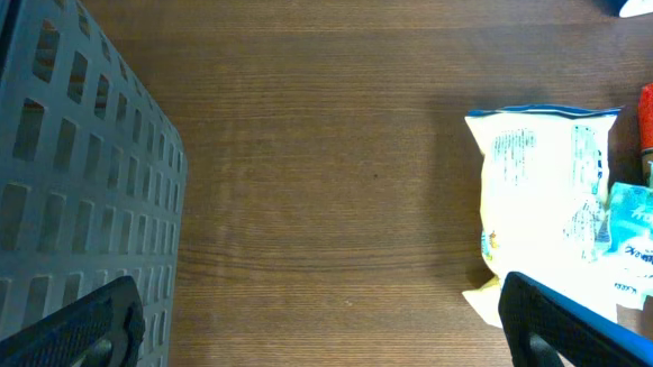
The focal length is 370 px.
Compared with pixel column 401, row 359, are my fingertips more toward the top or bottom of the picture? top
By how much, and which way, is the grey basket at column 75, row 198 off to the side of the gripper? left 11.8 cm
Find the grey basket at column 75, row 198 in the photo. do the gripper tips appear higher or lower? lower
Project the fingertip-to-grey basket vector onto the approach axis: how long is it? ~7.9 cm
